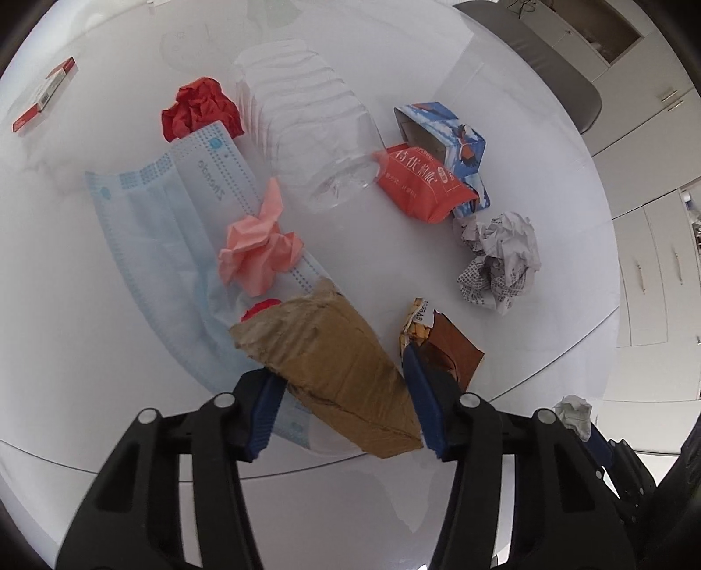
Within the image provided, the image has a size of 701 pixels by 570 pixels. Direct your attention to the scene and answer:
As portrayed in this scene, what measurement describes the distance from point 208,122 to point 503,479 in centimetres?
34.1

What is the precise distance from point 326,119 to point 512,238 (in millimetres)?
121

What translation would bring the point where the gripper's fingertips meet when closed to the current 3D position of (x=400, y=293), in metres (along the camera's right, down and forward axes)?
(0.035, -0.030, 0.037)

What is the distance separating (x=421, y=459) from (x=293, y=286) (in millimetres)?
142

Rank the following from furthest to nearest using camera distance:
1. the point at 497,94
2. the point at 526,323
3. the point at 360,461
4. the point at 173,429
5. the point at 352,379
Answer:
the point at 497,94 > the point at 526,323 > the point at 360,461 > the point at 352,379 > the point at 173,429

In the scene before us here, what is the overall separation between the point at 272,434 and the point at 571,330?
28.7 centimetres

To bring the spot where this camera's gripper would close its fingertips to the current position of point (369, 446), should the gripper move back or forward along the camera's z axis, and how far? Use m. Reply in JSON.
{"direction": "back", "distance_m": 0.025}

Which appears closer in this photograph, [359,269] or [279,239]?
[279,239]

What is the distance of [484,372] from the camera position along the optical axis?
17.2cm

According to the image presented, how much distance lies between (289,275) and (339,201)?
0.063m

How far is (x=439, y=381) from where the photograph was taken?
0.087m

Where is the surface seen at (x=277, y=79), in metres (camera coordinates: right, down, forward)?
(-0.038, -0.115, 0.115)

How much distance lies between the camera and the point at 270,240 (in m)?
0.122

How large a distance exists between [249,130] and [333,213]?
77 millimetres

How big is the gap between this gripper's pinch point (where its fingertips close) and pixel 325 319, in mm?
44

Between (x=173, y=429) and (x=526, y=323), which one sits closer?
(x=173, y=429)

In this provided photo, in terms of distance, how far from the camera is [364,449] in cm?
10.7

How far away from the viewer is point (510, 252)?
13.6cm

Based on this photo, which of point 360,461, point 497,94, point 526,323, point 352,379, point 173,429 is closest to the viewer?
point 173,429

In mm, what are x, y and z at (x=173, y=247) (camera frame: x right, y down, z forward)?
(-84, -19, 111)

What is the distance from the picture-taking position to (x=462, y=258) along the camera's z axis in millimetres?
183

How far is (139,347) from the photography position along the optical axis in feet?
0.415

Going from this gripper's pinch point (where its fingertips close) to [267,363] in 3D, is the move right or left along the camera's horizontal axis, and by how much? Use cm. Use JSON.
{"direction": "left", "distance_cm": 2.7}

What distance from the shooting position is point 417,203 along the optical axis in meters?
0.161

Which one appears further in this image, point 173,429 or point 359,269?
point 359,269

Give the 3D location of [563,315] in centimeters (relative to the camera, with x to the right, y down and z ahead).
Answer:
(21.7, 3.0, 20.3)

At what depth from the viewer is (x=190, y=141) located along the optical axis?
107 mm
